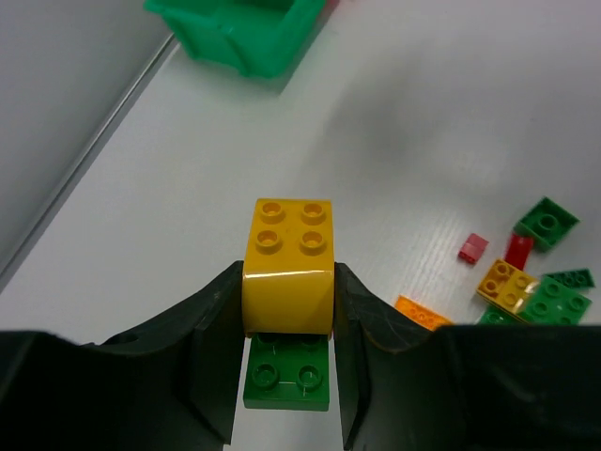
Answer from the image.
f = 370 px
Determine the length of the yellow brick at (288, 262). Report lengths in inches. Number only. 2.1
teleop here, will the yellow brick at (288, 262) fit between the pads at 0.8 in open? No.
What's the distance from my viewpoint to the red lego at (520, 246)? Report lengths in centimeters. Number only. 29.6
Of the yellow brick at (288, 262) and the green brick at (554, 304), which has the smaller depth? yellow brick
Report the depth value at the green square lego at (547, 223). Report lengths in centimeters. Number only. 29.7
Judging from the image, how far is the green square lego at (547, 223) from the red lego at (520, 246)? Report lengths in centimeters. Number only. 3.0
